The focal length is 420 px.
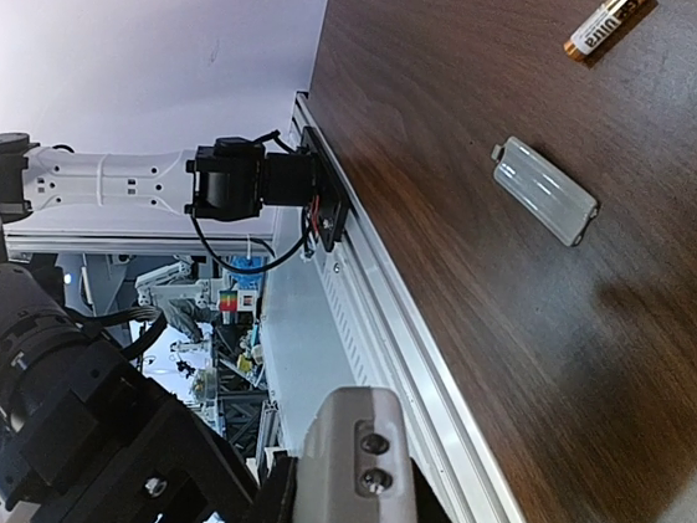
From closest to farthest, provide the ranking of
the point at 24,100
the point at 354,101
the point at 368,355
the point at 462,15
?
the point at 462,15
the point at 368,355
the point at 354,101
the point at 24,100

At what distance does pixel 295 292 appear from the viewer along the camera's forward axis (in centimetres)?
61.3

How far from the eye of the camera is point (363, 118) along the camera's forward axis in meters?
0.38

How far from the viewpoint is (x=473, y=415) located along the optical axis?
0.721ft

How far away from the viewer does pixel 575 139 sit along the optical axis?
15.4 centimetres

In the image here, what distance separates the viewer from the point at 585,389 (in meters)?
0.15

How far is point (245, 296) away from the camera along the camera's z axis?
0.95 m

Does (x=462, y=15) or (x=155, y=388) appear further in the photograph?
(x=462, y=15)

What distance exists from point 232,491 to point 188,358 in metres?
3.78

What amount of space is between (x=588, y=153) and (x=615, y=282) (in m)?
0.05

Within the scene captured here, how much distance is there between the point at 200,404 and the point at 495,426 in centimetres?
334.2

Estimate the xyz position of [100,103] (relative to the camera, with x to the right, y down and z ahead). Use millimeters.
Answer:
(-379, -240, 535)

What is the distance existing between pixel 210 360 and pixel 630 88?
3634mm

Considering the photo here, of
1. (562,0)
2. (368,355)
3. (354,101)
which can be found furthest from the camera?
(354,101)

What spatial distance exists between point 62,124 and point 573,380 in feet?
2.34

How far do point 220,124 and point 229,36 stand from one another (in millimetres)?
144

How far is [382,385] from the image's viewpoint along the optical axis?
1.078 ft

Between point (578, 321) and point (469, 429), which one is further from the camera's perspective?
point (469, 429)

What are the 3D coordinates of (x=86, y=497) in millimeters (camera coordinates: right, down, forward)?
(-73, 67, 90)

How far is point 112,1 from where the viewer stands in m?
0.44

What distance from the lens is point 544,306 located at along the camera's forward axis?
17.5 centimetres

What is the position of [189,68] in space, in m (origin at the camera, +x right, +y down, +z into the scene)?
(-0.232, -0.282, 0.543)
